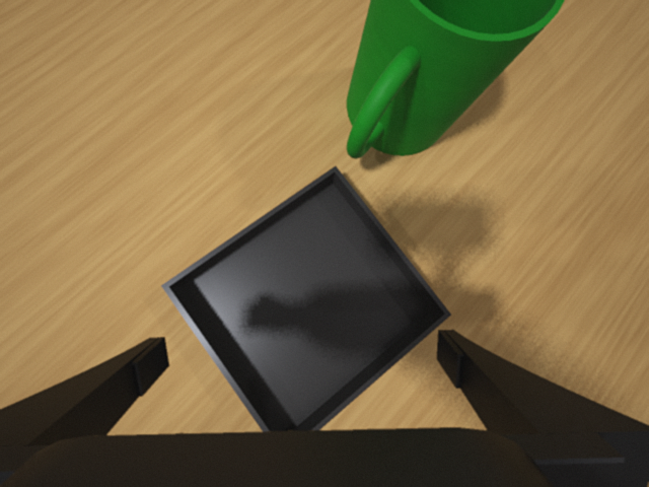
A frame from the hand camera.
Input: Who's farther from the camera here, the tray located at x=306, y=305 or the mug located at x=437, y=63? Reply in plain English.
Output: Of the two, the tray located at x=306, y=305 and the mug located at x=437, y=63, the farther is the tray.
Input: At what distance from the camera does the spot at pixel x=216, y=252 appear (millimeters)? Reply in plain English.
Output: From where the picture was taken, the spot at pixel x=216, y=252 is about 152 mm away.
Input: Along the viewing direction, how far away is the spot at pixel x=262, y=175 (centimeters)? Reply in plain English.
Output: The distance from the camera to the spot at pixel x=262, y=175 is 18.1 cm.
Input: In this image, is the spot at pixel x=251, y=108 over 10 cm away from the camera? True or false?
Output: True.
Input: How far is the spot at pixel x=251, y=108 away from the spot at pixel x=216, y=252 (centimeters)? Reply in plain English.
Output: The real-world distance between the spot at pixel x=251, y=108 and the spot at pixel x=216, y=252 is approximately 10.7 cm.
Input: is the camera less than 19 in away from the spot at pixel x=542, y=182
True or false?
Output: True.
